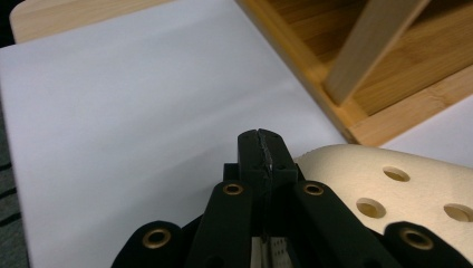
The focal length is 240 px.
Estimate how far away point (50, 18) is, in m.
0.232
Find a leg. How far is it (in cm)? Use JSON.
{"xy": [368, 50], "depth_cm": 12.9}
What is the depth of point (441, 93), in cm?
18.0
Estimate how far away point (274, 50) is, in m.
0.200
